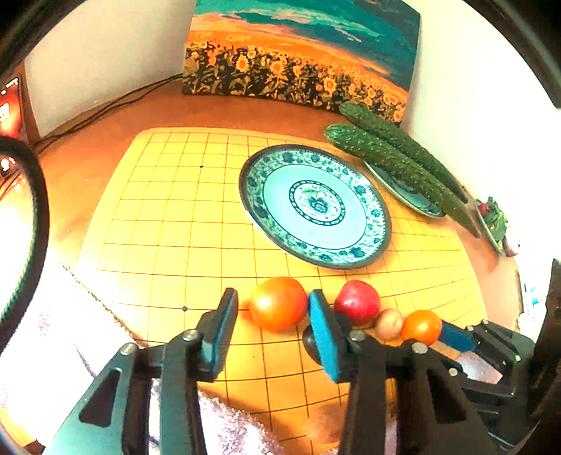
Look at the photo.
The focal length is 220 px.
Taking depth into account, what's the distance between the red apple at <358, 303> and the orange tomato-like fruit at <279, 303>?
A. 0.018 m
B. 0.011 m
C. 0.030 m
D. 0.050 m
D
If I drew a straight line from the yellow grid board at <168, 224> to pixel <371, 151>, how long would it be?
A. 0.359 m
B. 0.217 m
B
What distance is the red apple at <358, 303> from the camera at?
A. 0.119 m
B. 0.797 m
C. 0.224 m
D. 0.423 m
A
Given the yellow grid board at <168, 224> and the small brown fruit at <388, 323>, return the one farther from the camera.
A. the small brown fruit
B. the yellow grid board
B
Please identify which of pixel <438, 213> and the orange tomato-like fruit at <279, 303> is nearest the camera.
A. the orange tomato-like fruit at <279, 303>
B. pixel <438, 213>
A
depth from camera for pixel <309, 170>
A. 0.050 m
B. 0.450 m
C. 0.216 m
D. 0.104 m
C
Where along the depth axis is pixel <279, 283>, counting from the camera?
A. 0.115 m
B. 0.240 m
A
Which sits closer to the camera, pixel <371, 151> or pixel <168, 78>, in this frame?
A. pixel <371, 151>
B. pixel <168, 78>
A
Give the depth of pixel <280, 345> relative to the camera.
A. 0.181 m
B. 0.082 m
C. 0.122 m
C
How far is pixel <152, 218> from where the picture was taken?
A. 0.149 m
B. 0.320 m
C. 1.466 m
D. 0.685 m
A
